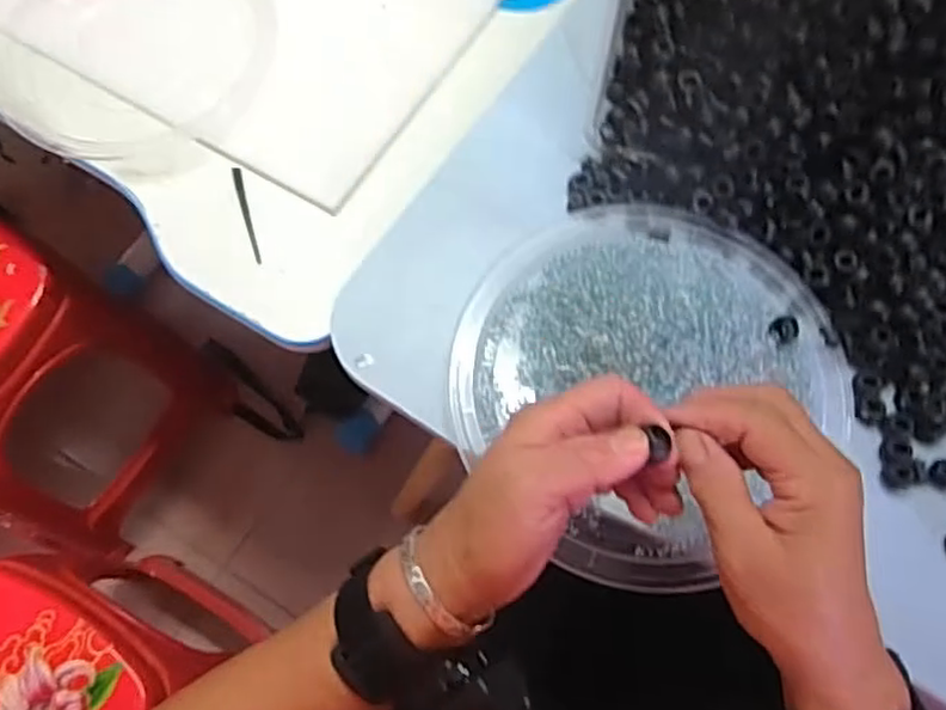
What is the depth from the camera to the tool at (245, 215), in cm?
62.0
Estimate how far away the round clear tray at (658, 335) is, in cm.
48.0
